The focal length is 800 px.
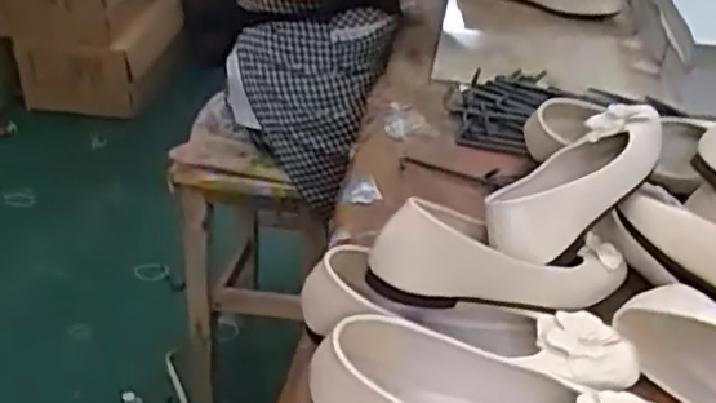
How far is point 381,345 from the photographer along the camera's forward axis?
563 mm

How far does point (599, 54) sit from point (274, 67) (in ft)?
1.451

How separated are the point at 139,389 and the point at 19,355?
0.899ft

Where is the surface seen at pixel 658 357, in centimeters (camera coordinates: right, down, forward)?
(22.6, 11.7, 57.8)

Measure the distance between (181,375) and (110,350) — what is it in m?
0.172

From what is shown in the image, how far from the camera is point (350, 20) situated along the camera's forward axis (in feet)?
3.653

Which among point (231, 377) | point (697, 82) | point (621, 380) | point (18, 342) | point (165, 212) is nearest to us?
point (621, 380)

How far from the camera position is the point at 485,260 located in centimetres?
60.7

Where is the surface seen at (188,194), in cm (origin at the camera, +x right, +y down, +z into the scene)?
(-25.2, -0.8, 125.2)

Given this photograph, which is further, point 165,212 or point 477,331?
point 165,212

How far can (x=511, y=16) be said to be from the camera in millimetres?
1247

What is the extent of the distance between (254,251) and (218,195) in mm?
348

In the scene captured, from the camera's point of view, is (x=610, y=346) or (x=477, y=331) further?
(x=477, y=331)

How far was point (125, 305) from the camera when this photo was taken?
5.610 ft

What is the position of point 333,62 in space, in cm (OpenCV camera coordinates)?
(-3.1, -19.1, 114.6)

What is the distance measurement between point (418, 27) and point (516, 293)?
2.168 feet

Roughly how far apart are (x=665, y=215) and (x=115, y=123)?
6.422ft

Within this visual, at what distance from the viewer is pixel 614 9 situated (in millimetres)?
1214

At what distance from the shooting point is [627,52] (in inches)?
43.52

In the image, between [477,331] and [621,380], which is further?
[477,331]

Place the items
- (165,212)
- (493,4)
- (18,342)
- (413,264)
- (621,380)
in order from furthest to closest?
(165,212)
(18,342)
(493,4)
(413,264)
(621,380)

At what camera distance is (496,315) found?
0.627 metres

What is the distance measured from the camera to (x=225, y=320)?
1661 millimetres
